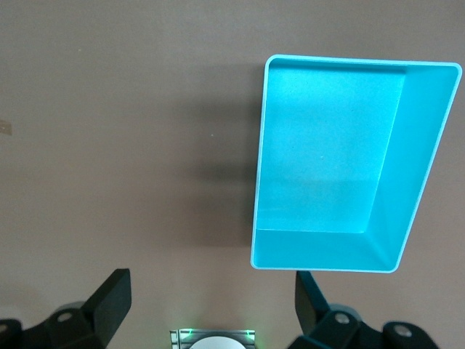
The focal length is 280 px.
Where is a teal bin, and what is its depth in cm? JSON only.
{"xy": [352, 127], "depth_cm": 46.5}
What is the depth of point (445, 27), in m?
0.410
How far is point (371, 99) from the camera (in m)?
0.448
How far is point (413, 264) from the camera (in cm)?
57.5
